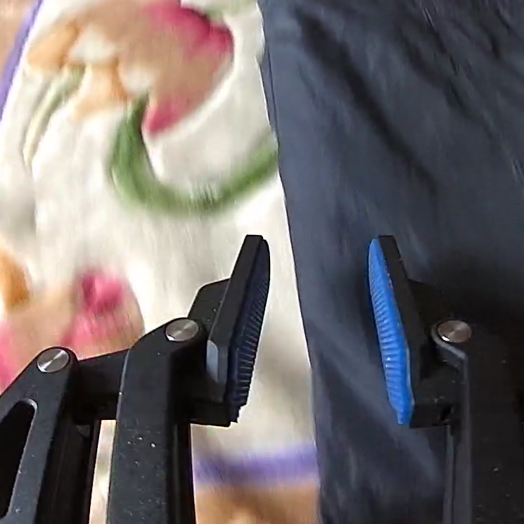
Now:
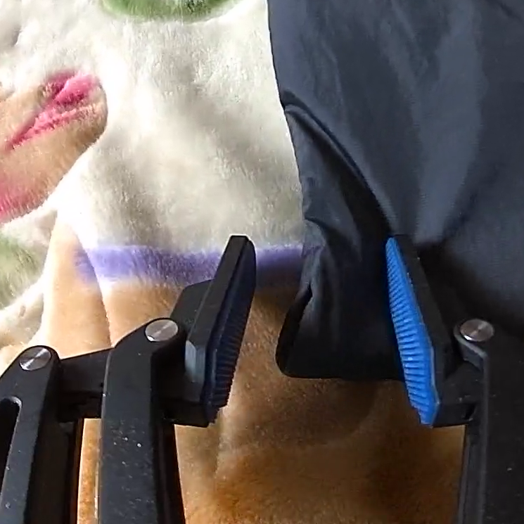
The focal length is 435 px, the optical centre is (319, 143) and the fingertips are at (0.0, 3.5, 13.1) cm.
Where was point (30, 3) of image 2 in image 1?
[41, 179]
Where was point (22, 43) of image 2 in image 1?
[42, 228]
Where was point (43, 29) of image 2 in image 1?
[61, 214]
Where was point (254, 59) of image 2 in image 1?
[276, 274]
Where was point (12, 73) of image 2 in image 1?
[38, 264]
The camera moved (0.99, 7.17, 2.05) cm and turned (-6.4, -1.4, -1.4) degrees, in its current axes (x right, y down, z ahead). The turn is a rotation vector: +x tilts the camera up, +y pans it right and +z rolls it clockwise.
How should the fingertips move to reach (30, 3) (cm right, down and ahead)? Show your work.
Match in image 1: (41, 179)
Lens distortion: too large to triangulate
Depth by eye ≈ 20.0 cm
Right of the camera ≈ -16.6 cm
Down from the camera ≈ -8.0 cm
Offset = (right, down, depth) - fingertips = (-16.6, -8.0, 20.0) - (0.0, 3.5, 13.1) = (-16.6, -11.5, 6.9) cm
Between the fingers? no
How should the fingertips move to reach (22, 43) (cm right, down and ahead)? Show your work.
Match in image 1: (42, 228)
Lens distortion: too large to triangulate
Depth by eye ≈ 18.3 cm
Right of the camera ≈ -15.4 cm
Down from the camera ≈ -5.2 cm
Offset = (right, down, depth) - fingertips = (-15.4, -5.2, 18.3) - (0.0, 3.5, 13.1) = (-15.4, -8.7, 5.2) cm
Between the fingers? no
